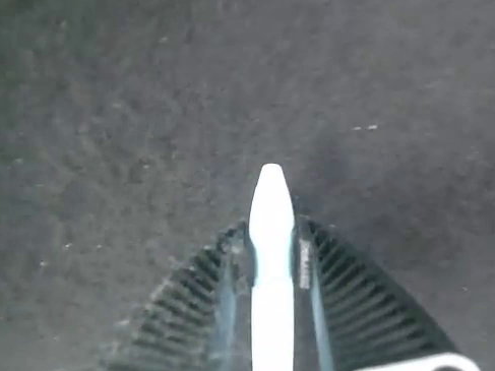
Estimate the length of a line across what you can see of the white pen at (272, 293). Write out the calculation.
True size ≈ 1.2 cm
Edge pixels: (251, 293), (293, 293)
Apparent size = 293 − 251 = 42 px
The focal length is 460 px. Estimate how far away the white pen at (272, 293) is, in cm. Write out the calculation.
Distance = focal length × true size / apparent size = 460 × 1.2 / 42 = 13.1 cm
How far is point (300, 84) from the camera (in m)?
0.128
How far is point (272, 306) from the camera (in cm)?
13.3
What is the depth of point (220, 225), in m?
0.144
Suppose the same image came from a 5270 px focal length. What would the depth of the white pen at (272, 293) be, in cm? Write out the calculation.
Distance = focal length × true size / apparent size = 5270 × 1.2 / 42 = 150.6 cm
